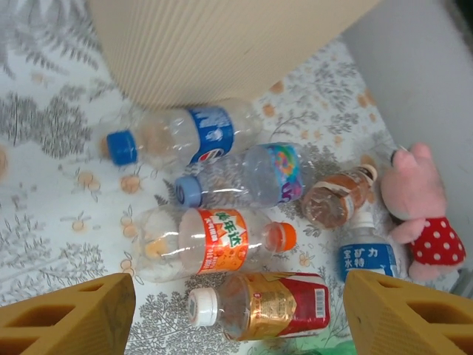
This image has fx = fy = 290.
Q1. Answer true or false: in the wrist camera view, the gripper is to the right of the blue-labelled bottle at <363, 251>.
A1. False

Q2. Would it be wrong to say the brown bottle at <334, 199> is in the right half of the picture?
A2. No

